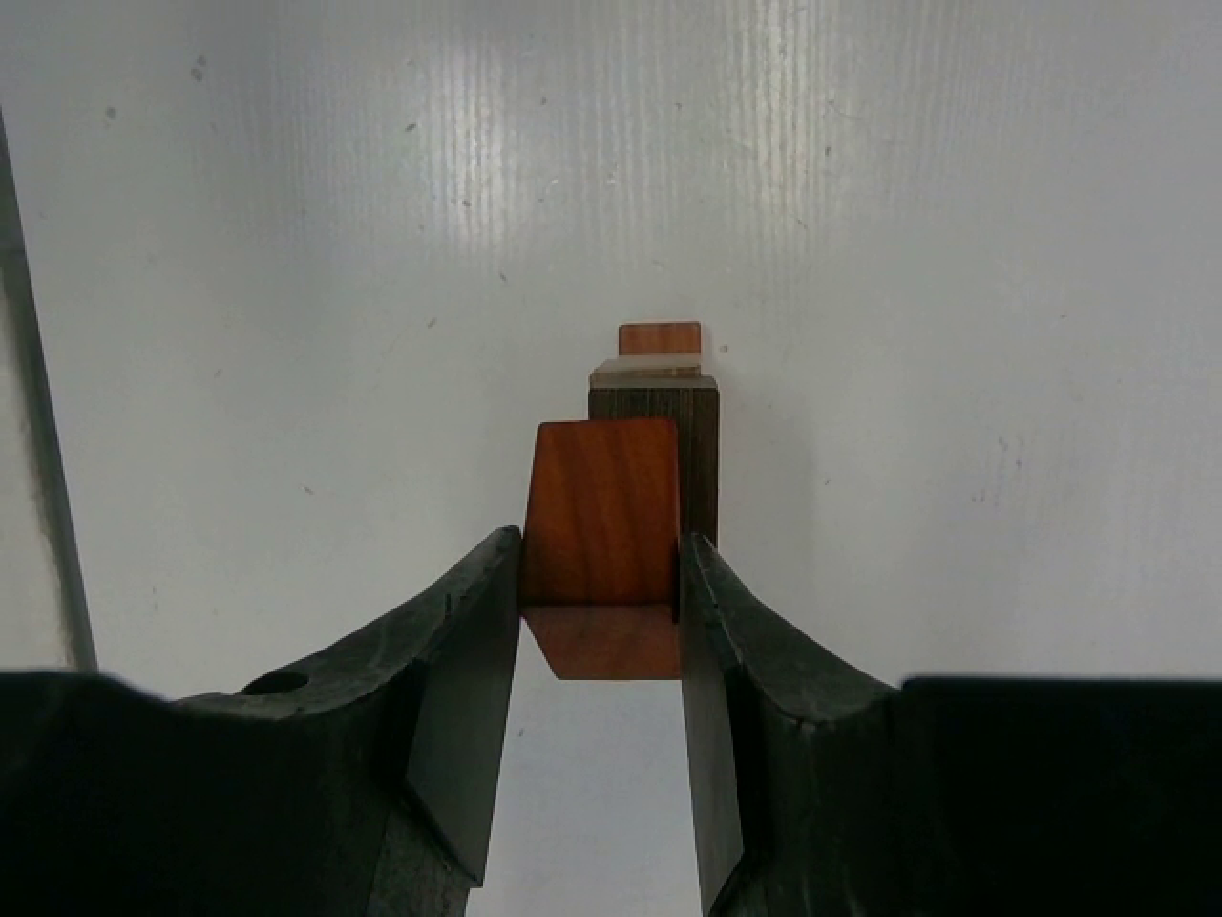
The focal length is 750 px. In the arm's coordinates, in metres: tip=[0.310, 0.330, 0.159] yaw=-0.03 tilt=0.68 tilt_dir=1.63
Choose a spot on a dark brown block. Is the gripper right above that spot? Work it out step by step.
Dark brown block: at (699, 444)
Where the gripper would land: (599, 547)
Offset right in the picture ≈ 0.020 m
Offset up in the picture ≈ 0.016 m
Picture right, in the arm's axes = (cos(yaw), sin(yaw)) = (cos(-0.03), sin(-0.03)) = (1.000, -0.030)
Picture up, in the arm's axes = (-sin(yaw), cos(yaw)) = (0.030, 1.000)
Move = offset right * picture right + offset up * picture up = 0.020 * (1.000, -0.030) + 0.016 * (0.030, 1.000) = (0.020, 0.015) m
New position = tip + move = (0.310, 0.330) + (0.020, 0.015) = (0.330, 0.345) m
Length of the move = sqrt(0.020^2 + 0.015^2) = 0.025 m
Lined up (within 0.02 m)? 0.025 >= 0.02, so no
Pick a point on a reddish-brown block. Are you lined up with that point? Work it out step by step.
Reddish-brown block: at (602, 512)
Where the gripper would land: (599, 547)
Offset right in the picture ≈ 0.001 m
Offset up in the picture ≈ 0.008 m
Picture right, in the arm's axes = (cos(yaw), sin(yaw)) = (cos(-0.03), sin(-0.03)) = (1.000, -0.030)
Picture up, in the arm's axes = (-sin(yaw), cos(yaw)) = (0.030, 1.000)
Move = offset right * picture right + offset up * picture up = 0.001 * (1.000, -0.030) + 0.008 * (0.030, 1.000) = (0.001, 0.008) m
New position = tip + move = (0.310, 0.330) + (0.001, 0.008) = (0.311, 0.338) m
Length of the move = sqrt(0.001^2 + 0.008^2) = 0.008 m
Lined up (within 0.02 m)? 0.008 < 0.02, so yes
